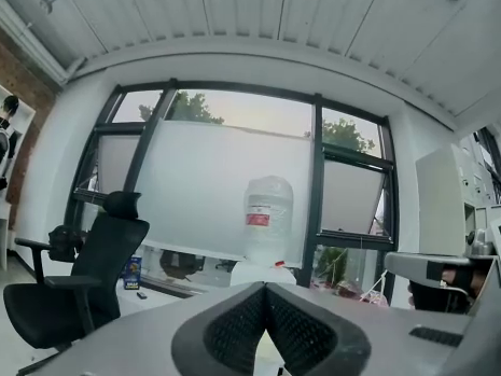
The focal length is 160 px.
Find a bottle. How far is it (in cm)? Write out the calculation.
Location: (269, 195)
Endpoints: (246, 221), (291, 221)
Span in the image = 291 - 246 = 45 px
Real span ≈ 23.0 cm
Depth = focal length · real span / span in the image = 160 · 23.0 / 45 = 81.8 cm
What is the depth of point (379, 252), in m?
1.46
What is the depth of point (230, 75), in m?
1.51
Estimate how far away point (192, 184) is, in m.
1.39
